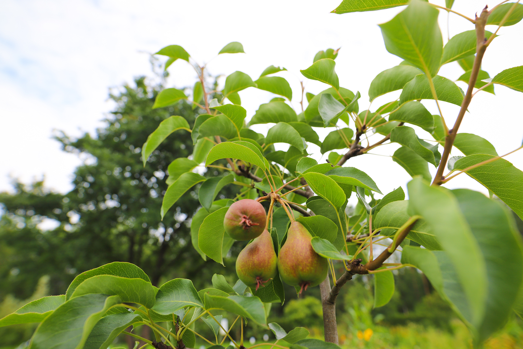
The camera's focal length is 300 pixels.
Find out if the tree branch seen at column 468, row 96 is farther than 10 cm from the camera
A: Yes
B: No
A: Yes
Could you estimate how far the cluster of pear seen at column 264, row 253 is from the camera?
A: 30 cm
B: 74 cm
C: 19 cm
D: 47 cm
A: 30 cm
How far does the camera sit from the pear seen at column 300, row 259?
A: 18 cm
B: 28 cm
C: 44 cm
B: 28 cm
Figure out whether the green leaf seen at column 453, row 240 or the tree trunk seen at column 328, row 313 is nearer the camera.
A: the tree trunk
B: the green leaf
B: the green leaf
